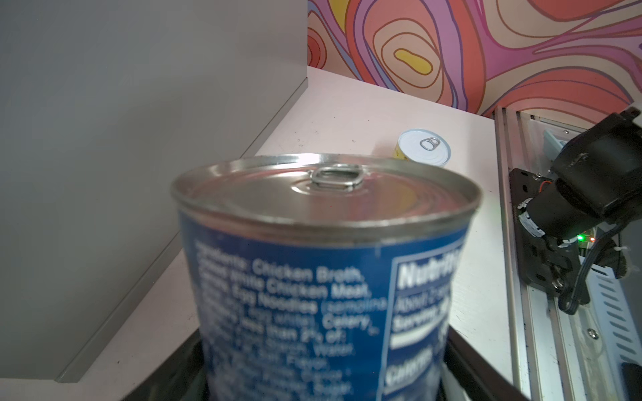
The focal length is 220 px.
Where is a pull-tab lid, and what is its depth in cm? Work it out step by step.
Position in the image: (424, 146)
Opposite edges: (398, 140), (450, 152)
Apparent size = sqrt((450 - 398)^2 + (152 - 140)^2) = 53 px
True size ≈ 7.4 cm
Distance = focal length * true size / apparent size = 220 * 7.4 / 53 = 30.7 cm
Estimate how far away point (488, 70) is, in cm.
48.1
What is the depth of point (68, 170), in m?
0.15
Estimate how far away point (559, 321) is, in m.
0.25
